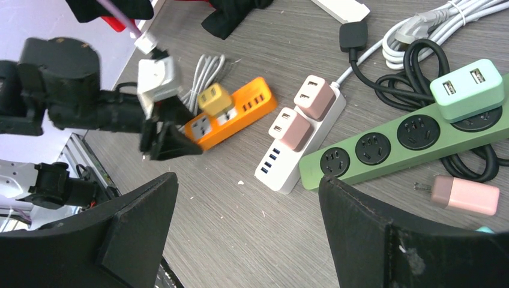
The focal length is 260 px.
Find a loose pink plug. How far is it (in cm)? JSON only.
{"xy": [465, 195], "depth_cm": 22.5}
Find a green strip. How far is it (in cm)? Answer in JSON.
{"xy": [408, 141], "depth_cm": 25.3}
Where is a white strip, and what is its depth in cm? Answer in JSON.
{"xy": [283, 170], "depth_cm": 34.2}
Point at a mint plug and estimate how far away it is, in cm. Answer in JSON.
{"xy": [468, 90], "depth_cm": 19.3}
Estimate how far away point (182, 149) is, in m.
0.407
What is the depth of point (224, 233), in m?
0.401
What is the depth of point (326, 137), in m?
0.357
